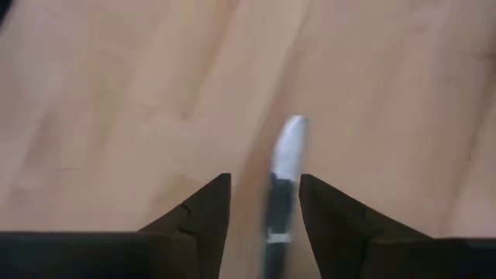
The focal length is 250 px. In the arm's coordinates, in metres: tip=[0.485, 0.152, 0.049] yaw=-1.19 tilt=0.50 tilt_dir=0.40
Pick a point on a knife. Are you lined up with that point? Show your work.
Knife: pixel (283, 174)
Where the gripper would land: (263, 180)
Offset right in the image: about 0.013 m
Offset up in the image: about 0.003 m
Image right, in the arm's axes = (cos(yaw), sin(yaw)) = (cos(-1.19), sin(-1.19)) = (0.372, -0.928)
Image up, in the arm's axes = (-sin(yaw), cos(yaw)) = (0.928, 0.372)
Move = offset right * image right + offset up * image up = 0.013 * (0.372, -0.928) + 0.003 * (0.928, 0.372) = (0.008, -0.011) m
Goal = tip + move = (0.485, 0.152) + (0.008, -0.011) = (0.493, 0.141) m
Distance to move = sqrt(0.008^2 + (-0.011)^2) = 0.014 m
Lined up (within 0.02 m)? 0.014 < 0.02, so yes
